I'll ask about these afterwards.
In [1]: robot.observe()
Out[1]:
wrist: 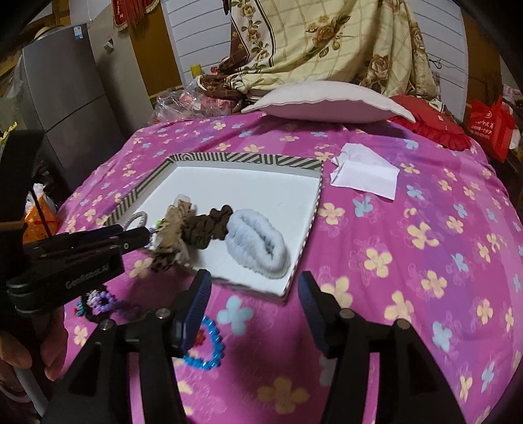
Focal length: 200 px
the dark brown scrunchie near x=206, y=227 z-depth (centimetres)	25.6
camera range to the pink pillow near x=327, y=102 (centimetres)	37.3
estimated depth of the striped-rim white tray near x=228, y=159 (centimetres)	36.6
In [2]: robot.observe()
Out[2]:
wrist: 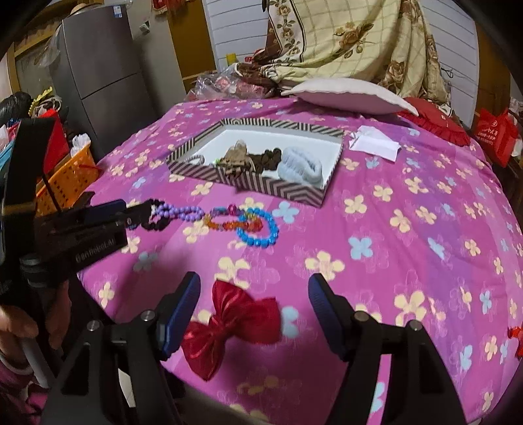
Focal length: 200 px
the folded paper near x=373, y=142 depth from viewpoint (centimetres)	36.8
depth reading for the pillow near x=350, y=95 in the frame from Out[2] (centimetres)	44.1
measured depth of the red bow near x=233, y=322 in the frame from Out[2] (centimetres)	17.4
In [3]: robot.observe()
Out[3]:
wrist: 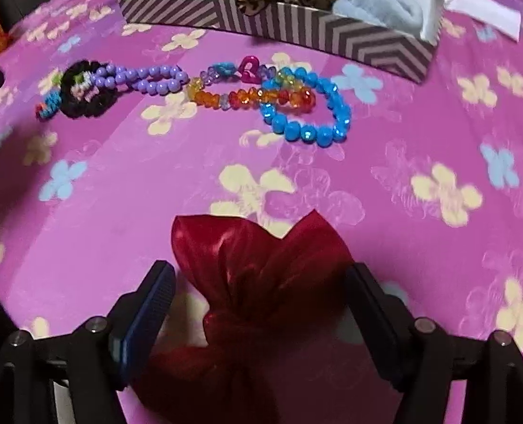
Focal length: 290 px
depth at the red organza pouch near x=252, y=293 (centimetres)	11.7
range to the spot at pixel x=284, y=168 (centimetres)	15.6
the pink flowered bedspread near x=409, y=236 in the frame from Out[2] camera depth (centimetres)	21.8
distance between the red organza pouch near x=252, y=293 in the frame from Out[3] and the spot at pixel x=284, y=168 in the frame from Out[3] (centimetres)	7.1
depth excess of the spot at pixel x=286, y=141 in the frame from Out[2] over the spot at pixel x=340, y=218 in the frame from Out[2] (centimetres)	16.6
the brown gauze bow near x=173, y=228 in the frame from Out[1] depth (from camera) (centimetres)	22.5
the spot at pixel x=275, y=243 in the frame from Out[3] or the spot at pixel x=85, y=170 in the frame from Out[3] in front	spot at pixel x=275, y=243 in the frame from Out[3]
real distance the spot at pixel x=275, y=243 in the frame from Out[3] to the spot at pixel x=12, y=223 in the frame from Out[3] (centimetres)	18.7
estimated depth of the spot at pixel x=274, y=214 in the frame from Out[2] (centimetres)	28.5
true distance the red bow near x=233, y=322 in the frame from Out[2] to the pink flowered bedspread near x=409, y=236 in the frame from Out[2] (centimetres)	25.4
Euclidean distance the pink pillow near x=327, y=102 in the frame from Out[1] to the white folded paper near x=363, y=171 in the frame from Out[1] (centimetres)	20.4
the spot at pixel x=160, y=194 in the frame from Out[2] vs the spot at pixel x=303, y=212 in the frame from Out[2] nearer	spot at pixel x=303, y=212 in the frame from Out[2]
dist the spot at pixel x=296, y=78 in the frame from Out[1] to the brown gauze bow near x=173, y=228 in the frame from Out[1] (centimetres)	79.4
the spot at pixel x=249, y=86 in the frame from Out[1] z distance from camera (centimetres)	69.0
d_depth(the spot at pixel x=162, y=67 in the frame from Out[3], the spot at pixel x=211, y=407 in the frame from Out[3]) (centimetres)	9.3
